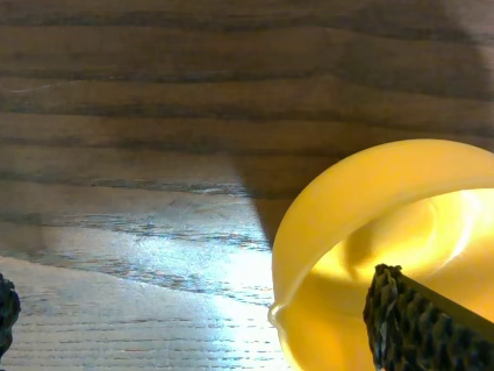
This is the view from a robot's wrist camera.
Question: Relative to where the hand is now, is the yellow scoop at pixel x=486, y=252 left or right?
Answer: right

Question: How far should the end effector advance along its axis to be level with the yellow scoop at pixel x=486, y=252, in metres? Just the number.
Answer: 0.008

